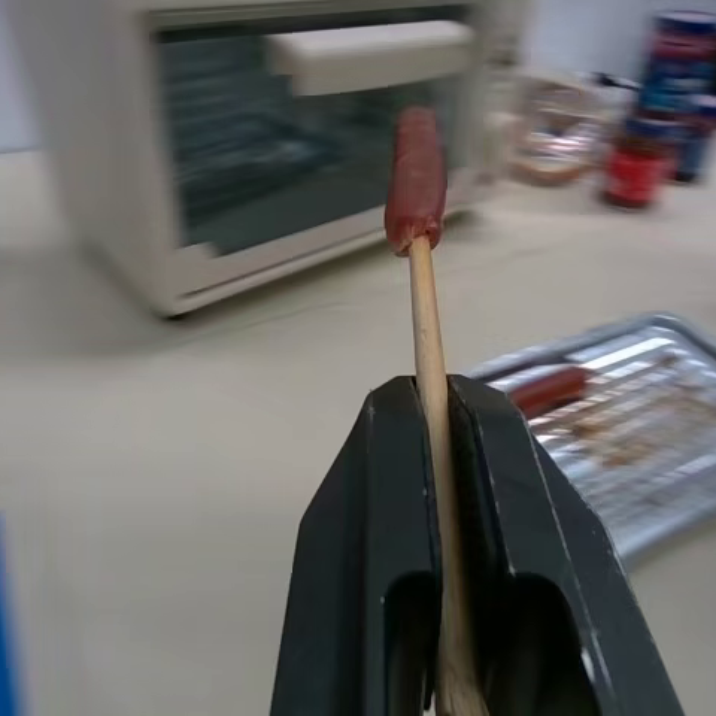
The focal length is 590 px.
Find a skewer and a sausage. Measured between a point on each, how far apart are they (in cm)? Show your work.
Skewer: pixel (427, 336), depth ≈ 10.1 cm
Sausage: pixel (415, 179), depth ≈ 14.1 cm
Difference in the image plane ≈ 3.9 cm
Depth difference = 14.1 − 10.1 = 4.0 cm
Straight-line distance = √(difference in the image plane² + depth difference²) = √(3.9² + 4.0²) = 5.6 cm
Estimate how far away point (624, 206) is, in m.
0.607
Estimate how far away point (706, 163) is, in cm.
64.2
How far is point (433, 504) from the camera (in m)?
0.066
